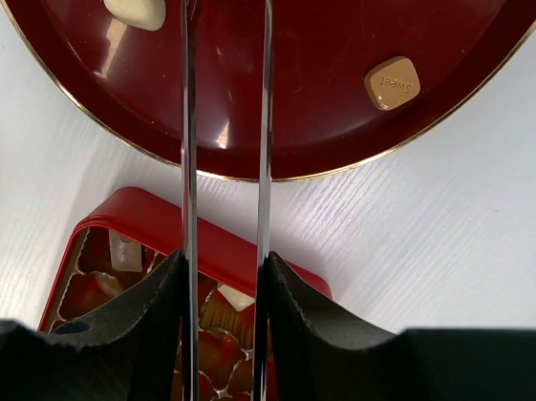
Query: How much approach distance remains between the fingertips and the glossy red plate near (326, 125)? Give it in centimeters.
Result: 10.6
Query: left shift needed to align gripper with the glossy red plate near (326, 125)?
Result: No
